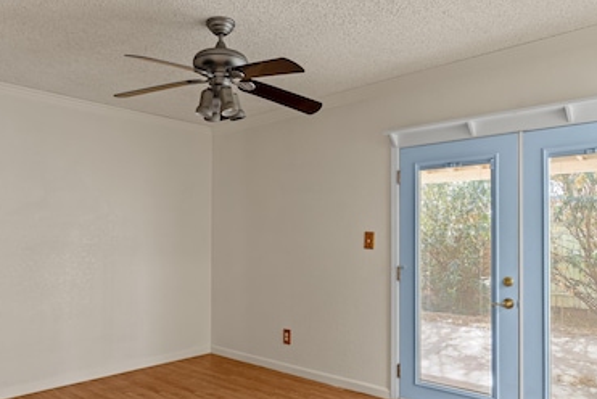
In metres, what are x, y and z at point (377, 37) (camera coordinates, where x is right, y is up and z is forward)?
(0.48, 1.00, 3.20)

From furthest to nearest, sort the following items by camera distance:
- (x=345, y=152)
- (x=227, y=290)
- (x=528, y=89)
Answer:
1. (x=227, y=290)
2. (x=345, y=152)
3. (x=528, y=89)

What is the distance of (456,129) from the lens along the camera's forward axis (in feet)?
12.0

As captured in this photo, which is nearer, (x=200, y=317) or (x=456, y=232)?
(x=456, y=232)

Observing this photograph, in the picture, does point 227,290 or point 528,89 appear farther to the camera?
point 227,290

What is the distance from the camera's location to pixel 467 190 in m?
3.60

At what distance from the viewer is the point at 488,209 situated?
3485 mm

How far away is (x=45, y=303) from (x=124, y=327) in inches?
31.5

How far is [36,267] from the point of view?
3.99m

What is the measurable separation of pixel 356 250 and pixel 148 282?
215 cm

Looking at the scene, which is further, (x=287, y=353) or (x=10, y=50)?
(x=287, y=353)

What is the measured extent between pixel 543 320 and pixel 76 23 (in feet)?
11.1

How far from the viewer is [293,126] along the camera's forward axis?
15.5 feet

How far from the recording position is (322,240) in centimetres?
440

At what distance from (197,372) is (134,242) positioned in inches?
55.7

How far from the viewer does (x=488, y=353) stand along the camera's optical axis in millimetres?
3377

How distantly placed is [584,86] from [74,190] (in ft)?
13.0

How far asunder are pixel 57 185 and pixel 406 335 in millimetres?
3209

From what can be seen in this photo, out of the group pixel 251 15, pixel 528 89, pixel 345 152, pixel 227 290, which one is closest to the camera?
pixel 251 15

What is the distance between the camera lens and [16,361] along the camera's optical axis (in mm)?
3787

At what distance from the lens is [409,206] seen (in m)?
3.86

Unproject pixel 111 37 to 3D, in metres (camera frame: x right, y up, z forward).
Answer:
(-1.17, 1.00, 3.08)

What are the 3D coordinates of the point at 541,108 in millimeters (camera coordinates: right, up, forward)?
(1531, 560, 3252)
